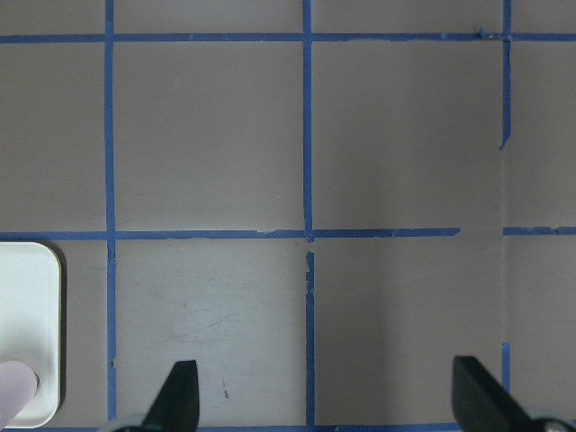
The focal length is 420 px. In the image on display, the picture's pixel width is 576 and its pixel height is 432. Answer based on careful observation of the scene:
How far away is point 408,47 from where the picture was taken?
51.0 centimetres

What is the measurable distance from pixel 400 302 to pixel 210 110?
1.084 ft

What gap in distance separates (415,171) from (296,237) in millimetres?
166

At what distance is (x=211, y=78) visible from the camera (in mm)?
507

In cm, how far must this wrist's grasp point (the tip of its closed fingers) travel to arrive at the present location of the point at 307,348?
36.4

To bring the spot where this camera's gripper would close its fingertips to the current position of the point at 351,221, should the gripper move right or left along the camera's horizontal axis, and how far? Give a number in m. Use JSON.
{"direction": "right", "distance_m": 0.062}

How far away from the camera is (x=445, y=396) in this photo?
1.677ft

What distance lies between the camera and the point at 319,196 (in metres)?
0.509

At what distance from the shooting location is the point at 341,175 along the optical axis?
0.509 meters

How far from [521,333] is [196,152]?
0.456 m

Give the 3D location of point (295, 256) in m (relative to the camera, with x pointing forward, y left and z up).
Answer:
(0.509, -0.006, -0.048)

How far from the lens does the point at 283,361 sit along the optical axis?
50.9cm

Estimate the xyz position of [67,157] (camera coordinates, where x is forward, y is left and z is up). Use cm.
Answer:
(50.5, 26.9, 7.2)

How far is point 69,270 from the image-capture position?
1.658 feet

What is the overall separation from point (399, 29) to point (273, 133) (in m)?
0.200

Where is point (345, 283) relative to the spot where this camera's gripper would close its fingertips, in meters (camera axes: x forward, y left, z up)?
(0.349, -0.054, -0.024)

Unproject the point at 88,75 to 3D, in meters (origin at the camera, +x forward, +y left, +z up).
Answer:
(0.505, 0.245, 0.173)

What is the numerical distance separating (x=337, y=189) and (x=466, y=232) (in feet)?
0.550

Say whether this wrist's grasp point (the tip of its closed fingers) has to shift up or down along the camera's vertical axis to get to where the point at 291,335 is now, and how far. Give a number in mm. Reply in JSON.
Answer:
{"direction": "down", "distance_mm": 86}

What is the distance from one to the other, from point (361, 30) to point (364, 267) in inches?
11.42

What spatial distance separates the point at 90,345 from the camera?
0.506 m

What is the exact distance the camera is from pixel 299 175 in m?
0.509
